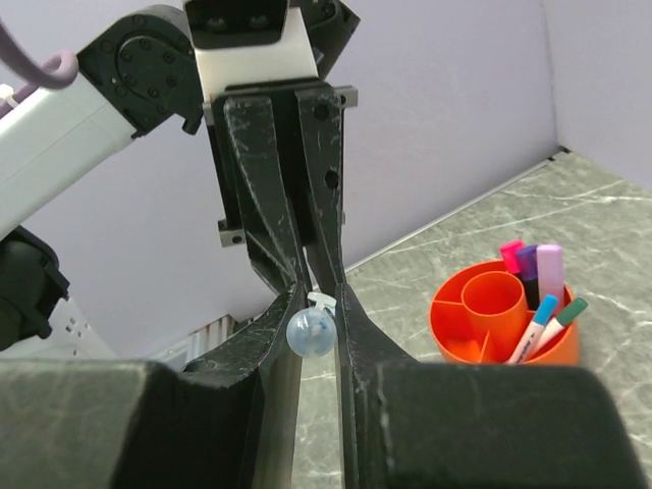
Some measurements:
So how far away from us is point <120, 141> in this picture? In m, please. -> 0.264 meters.
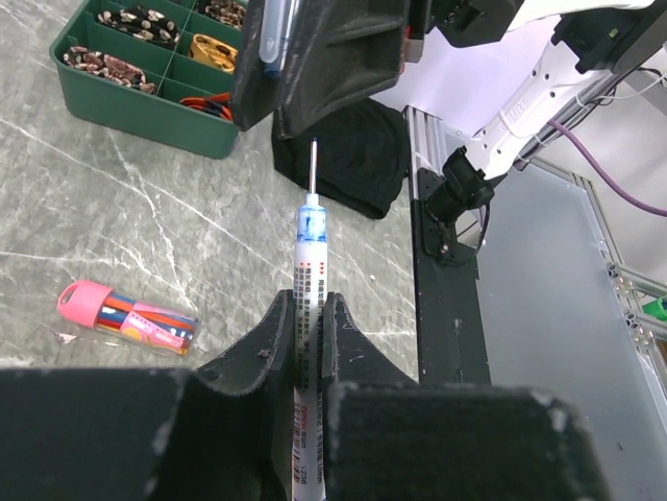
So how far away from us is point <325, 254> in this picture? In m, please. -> 0.135 meters.
